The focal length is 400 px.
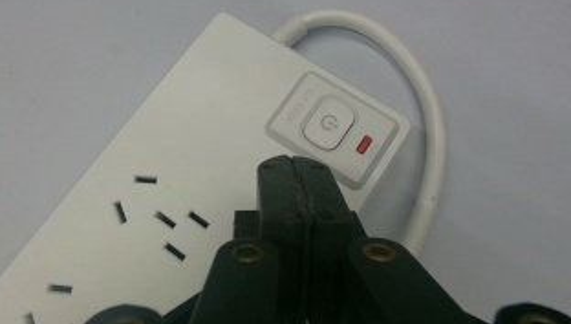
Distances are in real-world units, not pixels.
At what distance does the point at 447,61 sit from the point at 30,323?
186 millimetres

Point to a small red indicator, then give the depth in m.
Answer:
(365, 143), 0.136 m

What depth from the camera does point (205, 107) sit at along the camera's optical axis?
14.1 cm

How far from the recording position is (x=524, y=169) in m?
0.162

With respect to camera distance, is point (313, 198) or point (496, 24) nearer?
point (313, 198)

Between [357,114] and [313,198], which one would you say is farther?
[357,114]

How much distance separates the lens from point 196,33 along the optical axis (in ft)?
0.586

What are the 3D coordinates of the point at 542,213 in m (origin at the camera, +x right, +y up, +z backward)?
(0.097, -0.020, -0.158)

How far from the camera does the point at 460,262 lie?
15.2 cm

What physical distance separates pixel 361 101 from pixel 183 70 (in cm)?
6.5

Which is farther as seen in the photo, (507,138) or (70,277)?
(507,138)

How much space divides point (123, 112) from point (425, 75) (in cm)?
12.8

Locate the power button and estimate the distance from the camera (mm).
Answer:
(326, 121), 138 mm

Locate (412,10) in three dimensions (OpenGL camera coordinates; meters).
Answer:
(0.056, 0.068, -0.182)

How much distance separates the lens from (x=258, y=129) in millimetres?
139

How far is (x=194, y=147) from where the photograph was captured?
0.447 feet

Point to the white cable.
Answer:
(434,112)

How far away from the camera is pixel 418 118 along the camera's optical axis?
0.551ft

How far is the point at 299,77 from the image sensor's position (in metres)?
0.145
